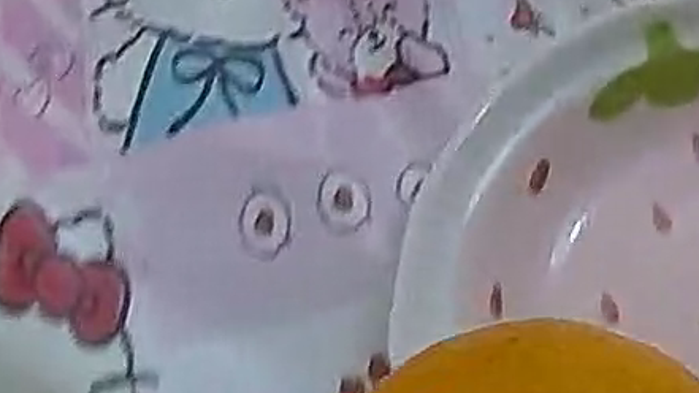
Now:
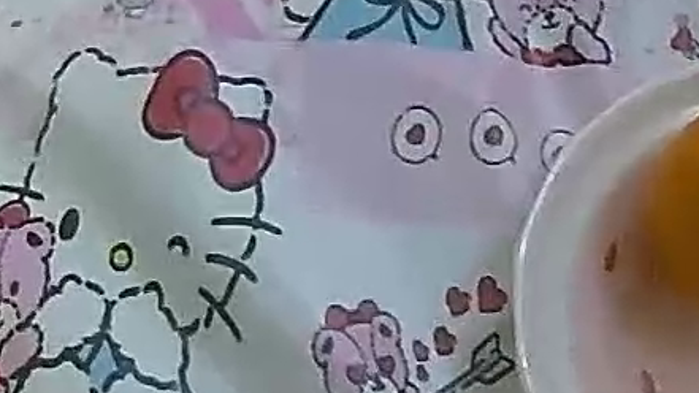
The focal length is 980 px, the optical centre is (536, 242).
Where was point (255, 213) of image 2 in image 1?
[128, 365]
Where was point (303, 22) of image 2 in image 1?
[122, 130]
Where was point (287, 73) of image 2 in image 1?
[120, 195]
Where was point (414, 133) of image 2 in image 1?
[262, 222]
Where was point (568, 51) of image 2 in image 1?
[400, 70]
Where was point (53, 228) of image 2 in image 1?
out of view
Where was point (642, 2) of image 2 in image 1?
out of view
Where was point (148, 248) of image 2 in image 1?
out of view
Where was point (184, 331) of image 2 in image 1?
out of view
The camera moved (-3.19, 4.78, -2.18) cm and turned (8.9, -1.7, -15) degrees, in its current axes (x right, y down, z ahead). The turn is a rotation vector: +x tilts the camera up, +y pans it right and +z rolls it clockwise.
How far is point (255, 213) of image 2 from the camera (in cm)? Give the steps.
In image 1: (128, 365)
Lens distortion: too large to triangulate
Depth ≈ 25.4 cm
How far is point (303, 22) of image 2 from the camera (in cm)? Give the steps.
In image 1: (122, 130)
Lens distortion: too large to triangulate
Depth ≈ 29.2 cm
